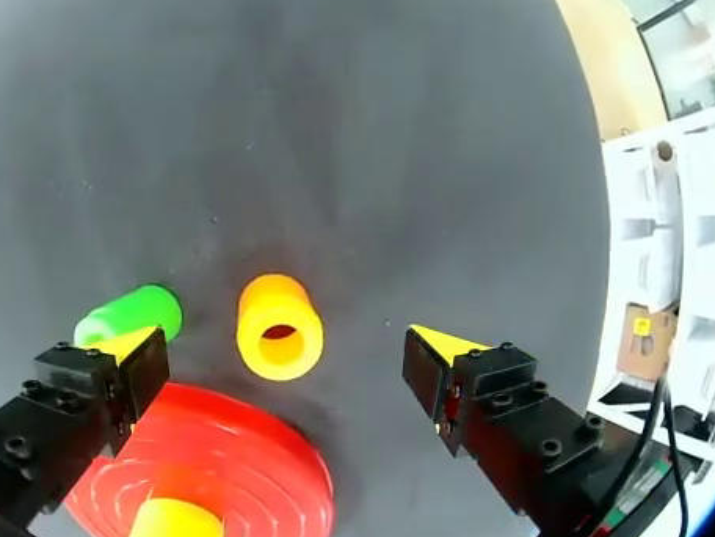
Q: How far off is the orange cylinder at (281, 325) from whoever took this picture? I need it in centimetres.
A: 10.8
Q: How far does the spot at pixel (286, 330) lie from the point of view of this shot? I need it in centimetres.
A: 10.9
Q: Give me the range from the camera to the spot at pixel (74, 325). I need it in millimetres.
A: 123
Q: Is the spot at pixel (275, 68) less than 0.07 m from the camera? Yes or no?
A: No.
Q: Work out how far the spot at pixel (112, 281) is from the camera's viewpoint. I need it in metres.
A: 0.128
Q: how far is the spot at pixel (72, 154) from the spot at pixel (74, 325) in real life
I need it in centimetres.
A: 9.1
